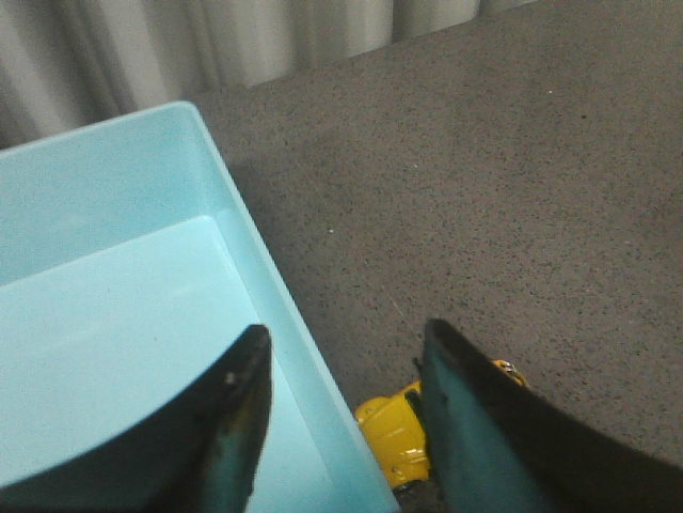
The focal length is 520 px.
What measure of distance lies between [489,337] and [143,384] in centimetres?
22.4

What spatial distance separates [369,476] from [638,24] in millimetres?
639

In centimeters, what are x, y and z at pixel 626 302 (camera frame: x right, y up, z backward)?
(19.8, -4.7, -37.0)

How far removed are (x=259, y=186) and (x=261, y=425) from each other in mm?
354

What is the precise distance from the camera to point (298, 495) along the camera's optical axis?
289mm

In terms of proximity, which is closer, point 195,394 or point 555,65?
point 195,394

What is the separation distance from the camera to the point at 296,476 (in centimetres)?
29.5

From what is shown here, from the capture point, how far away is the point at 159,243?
40.3 cm

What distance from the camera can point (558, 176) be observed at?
455mm

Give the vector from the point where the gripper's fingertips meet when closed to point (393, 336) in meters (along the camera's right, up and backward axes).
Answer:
(0.035, -0.035, -0.237)

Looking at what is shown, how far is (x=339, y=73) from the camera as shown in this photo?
56.4 cm

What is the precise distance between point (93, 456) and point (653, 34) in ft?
2.359

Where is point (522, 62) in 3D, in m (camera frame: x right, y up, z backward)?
(0.195, 0.187, -0.574)

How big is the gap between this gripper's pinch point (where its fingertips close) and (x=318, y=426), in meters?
0.176

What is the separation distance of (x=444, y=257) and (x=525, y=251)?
0.062 meters

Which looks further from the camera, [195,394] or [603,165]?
[603,165]

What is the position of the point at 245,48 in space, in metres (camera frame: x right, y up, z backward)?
(-0.099, 0.191, -0.543)

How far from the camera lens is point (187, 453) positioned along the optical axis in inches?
2.70

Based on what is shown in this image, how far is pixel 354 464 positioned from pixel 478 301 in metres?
0.181

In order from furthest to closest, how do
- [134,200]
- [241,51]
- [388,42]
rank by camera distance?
[388,42] → [241,51] → [134,200]

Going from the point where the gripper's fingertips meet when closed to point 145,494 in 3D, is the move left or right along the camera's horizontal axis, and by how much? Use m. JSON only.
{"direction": "left", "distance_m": 0.019}

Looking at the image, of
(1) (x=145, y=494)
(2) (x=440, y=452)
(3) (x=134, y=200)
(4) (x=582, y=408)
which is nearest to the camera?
(1) (x=145, y=494)

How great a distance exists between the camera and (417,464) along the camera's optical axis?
11.18 inches

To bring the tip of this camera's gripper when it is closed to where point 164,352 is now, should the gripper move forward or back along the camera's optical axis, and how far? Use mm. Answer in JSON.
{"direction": "forward", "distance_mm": 227}

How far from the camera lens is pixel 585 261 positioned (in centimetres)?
39.4

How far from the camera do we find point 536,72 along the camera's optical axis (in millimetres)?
562

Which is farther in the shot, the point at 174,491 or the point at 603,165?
the point at 603,165
